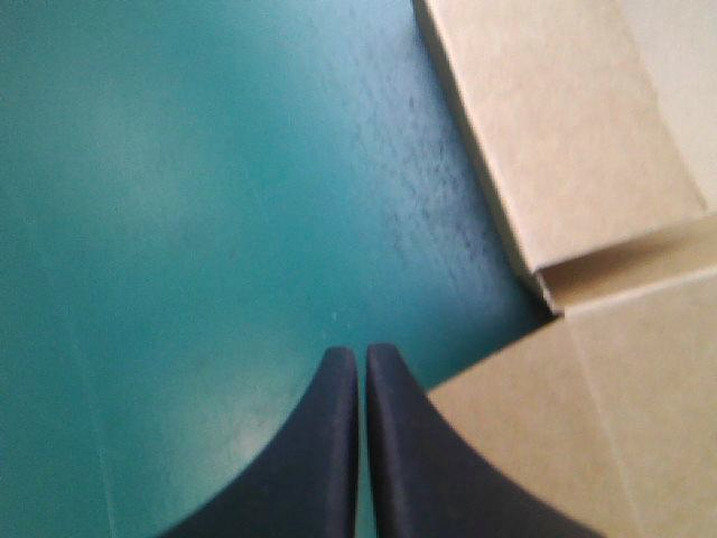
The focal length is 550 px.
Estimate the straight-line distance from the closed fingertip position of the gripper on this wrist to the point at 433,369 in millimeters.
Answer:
207

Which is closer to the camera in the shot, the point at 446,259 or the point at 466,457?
the point at 466,457

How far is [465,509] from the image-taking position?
63 millimetres

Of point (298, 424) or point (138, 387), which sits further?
point (138, 387)

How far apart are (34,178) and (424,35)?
0.911 feet

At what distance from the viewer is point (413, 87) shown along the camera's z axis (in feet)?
1.11

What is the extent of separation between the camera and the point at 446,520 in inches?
2.36

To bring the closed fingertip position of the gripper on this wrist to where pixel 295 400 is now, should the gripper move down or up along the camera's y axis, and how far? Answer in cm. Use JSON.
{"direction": "down", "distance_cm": 6.4}

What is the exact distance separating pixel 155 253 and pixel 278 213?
0.09m

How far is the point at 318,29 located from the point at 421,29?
0.222ft

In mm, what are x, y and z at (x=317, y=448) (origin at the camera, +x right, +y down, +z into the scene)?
(-5, 29, 78)

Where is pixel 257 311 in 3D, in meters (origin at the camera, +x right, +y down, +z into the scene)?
(-0.060, 0.043, 0.342)

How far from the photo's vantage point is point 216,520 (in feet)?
0.20

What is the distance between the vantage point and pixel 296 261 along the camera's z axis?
1.117 feet

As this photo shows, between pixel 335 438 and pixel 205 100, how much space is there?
1.059 feet

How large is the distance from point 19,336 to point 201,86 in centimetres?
20.6

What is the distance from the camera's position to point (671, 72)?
305mm

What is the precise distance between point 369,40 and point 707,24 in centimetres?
18.8

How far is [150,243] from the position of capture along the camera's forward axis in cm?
36.1

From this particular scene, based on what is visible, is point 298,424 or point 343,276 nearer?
point 298,424

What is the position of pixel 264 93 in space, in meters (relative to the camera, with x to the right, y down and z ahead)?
(-0.057, -0.095, 0.357)

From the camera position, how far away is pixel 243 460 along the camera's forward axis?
0.33 m

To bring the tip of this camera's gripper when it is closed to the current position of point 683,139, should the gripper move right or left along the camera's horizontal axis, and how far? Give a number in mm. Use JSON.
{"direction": "right", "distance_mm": 175}

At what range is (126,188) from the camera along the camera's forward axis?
1.209 ft

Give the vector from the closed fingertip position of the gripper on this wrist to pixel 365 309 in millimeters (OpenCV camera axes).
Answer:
(5, 9, 209)
